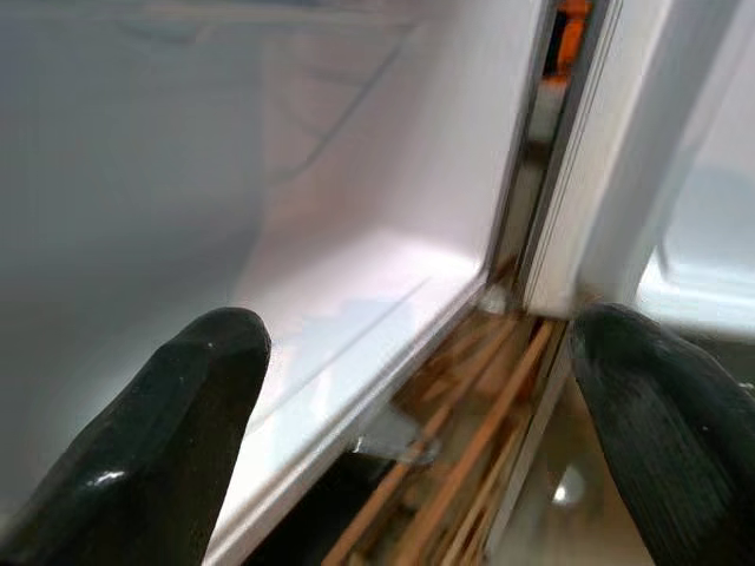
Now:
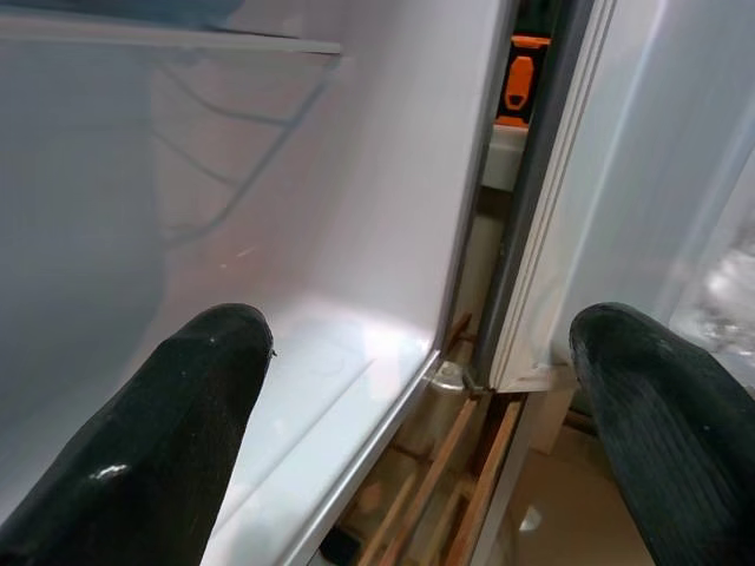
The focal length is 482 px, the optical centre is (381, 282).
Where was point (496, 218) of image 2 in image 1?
[540, 164]
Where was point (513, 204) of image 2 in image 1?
[552, 154]
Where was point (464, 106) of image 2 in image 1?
[514, 70]
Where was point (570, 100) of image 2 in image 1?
[602, 65]
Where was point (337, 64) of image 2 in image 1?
[411, 34]
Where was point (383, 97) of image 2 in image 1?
[448, 62]
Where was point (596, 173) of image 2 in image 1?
[622, 128]
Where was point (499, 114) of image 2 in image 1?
[547, 74]
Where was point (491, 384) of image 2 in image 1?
[525, 311]
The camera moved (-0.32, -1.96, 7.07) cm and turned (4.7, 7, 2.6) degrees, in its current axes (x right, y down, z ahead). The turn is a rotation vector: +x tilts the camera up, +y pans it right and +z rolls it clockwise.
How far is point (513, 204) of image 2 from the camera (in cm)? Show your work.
Match in image 1: (552, 154)
Lens distortion: small
With the camera's turn undone = (552, 154) rotated by (-4.7, -7, -2.6) degrees = (481, 193)
Parallax in x = 481 - 513 = -32 px
Pixels from centre = 481 - 381 = 100 px
Depth = (focal length * move right - pixels from centre * move ahead) / parallax = (482 * (-0.32) - 100 * 7.07) / (-32) = (-154.24 - 707) / (-32) = -861.24 / (-32) = 26.9 cm
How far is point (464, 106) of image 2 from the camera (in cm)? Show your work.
Match in image 1: (514, 70)
Lens distortion: small
With the camera's turn undone = (514, 70) rotated by (-4.7, -7, -2.6) degrees = (441, 116)
Parallax in x = 441 - 464 = -23 px
Pixels from centre = 441 - 381 = 60 px
Depth = (focal length * move right - pixels from centre * move ahead) / parallax = (482 * (-0.32) - 60 * 7.07) / (-23) = (-154.24 - 424.2) / (-23) = -578.44 / (-23) = 25.1 cm
